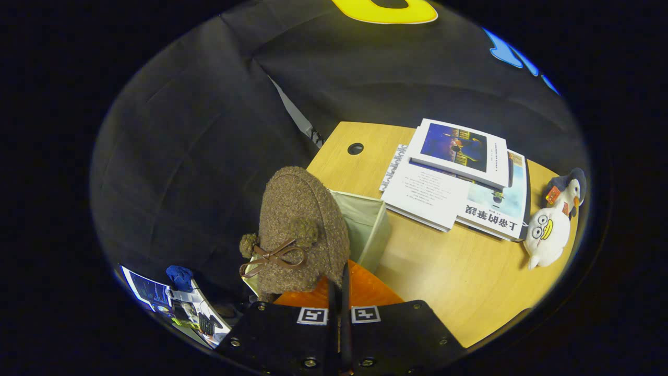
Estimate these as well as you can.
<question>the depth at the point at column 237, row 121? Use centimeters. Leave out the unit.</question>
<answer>64.2</answer>
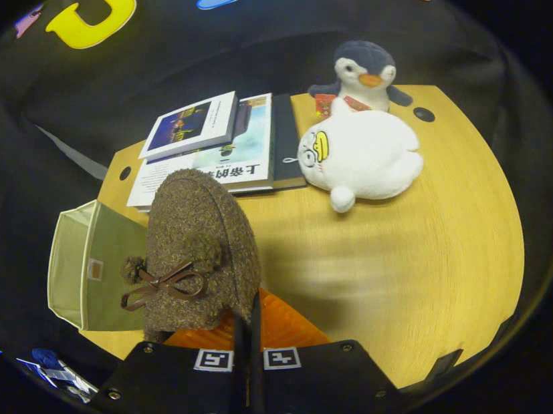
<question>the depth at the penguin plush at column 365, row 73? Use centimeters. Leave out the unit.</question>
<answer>24.4</answer>
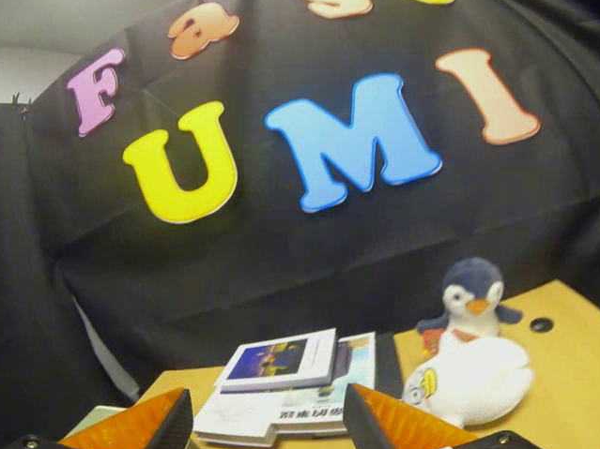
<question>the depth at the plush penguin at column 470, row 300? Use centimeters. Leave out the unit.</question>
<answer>40.3</answer>
